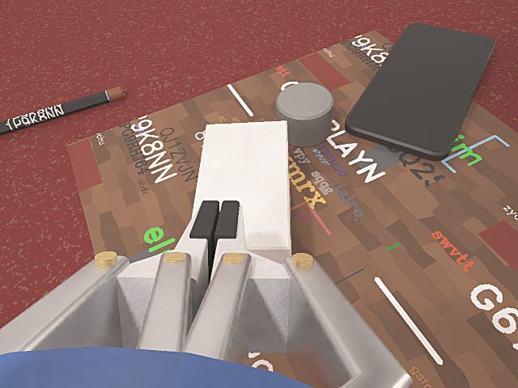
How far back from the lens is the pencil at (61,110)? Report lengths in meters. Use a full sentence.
The camera is separated from the pencil at (61,110) by 0.315m.
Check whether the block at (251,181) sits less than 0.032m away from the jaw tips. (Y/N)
N
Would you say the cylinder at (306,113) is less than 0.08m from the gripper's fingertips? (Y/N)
N
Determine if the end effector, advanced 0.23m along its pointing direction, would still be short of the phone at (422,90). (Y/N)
N
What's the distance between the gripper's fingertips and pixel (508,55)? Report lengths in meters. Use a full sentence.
The gap between the jaw tips and pixel (508,55) is about 0.312m.
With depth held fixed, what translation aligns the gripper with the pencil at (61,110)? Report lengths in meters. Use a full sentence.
The gripper is lined up with the pencil at (61,110) once it moves 0.143m left and 0.021m up.
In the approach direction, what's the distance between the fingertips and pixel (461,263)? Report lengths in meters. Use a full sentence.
In the pointing direction, the distance still to close between the jaws and pixel (461,263) is 0.067m.
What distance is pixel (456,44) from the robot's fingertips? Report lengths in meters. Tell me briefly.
Straight-line range from the fingertips to pixel (456,44): 0.290m.
